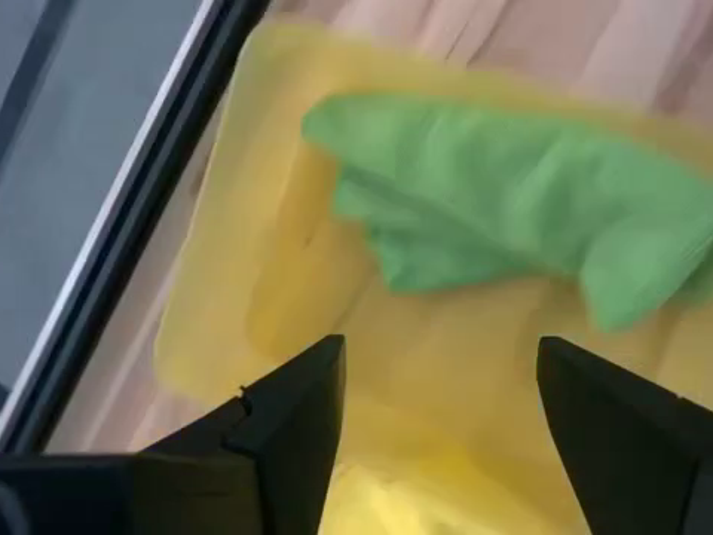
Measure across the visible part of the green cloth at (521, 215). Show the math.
Real span ≈ 8.3 cm
Edge pixels: (510, 277), (540, 114)
Span in the image = √((540 − 510)² + (277 − 114)²) = 166 px
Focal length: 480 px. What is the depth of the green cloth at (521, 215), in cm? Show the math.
Depth = focal length × real span ÷ span in the image = 480 × 8.3 ÷ 166 = 24.0 cm
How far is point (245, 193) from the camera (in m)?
0.30
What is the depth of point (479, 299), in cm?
27.2
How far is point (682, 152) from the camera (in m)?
0.25
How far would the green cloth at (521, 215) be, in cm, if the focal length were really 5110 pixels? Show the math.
Depth = focal length × real span ÷ span in the image = 5110 × 8.3 ÷ 166 = 255.5 cm
